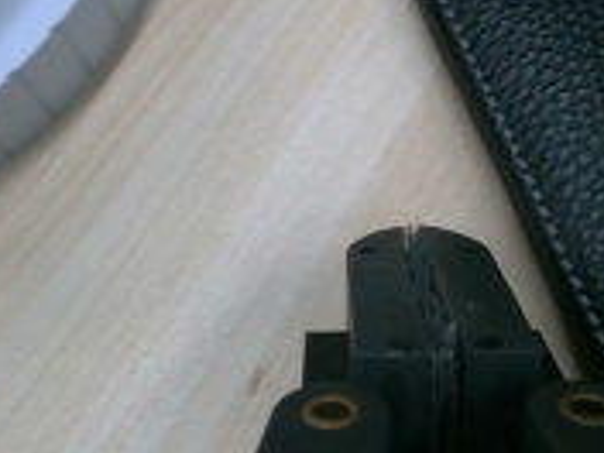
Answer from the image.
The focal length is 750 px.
the spot at pixel (183,314) depth value: 12.3 centimeters.
Euclidean the spot at pixel (183,314)–the spot at pixel (530,211): 5.8 centimeters.
camera-to-spot at pixel (12,437) distance: 11.8 centimeters.
the spot at pixel (471,403) or the spot at pixel (231,166) farther away: The spot at pixel (231,166).
distance from camera to the spot at pixel (530,211): 11.4 centimeters.
distance from camera to the spot at pixel (434,114): 13.1 centimeters.
